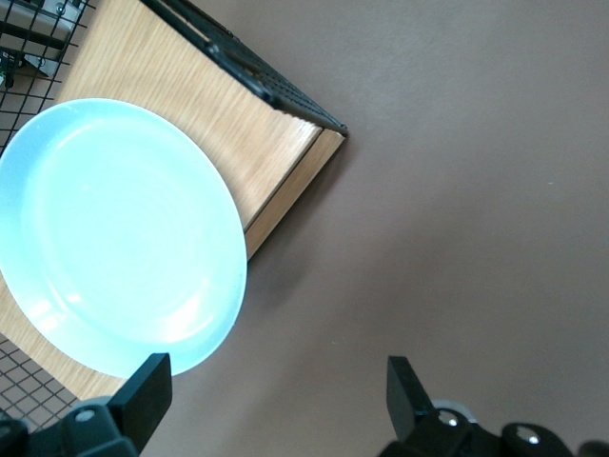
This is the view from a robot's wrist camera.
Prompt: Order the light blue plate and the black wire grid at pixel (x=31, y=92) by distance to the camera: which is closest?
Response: the light blue plate

